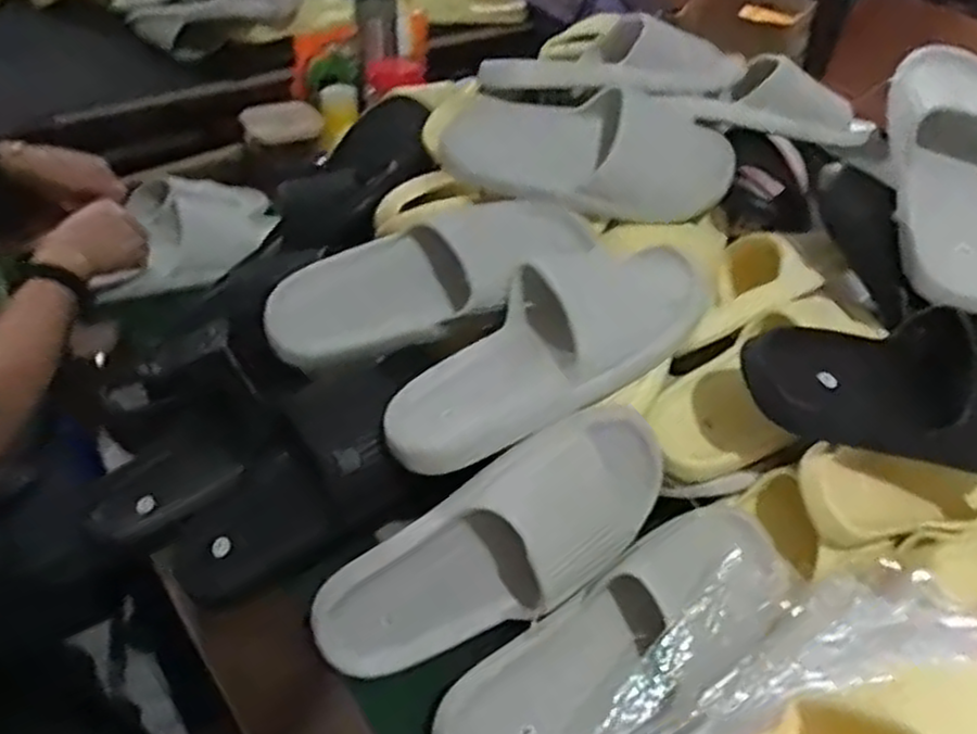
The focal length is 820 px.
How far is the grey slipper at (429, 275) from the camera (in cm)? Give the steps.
Edge pixels: (270, 346), (583, 220)
Actual span across the view: about 28.5 cm
Span in the image = sqrt((583 - 270)^2 + (346 - 220)^2) = 337 px
Distance = focal length * actual span / span in the image = 820 * 28.5 / 337 = 69.3 cm
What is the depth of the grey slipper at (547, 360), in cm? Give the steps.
Edge pixels: (383, 430), (696, 271)
Actual span across the view: about 26.8 cm
Span in the image = sqrt((696 - 383)^2 + (430 - 271)^2) = 351 px
Distance = focal length * actual span / span in the image = 820 * 26.8 / 351 = 62.6 cm
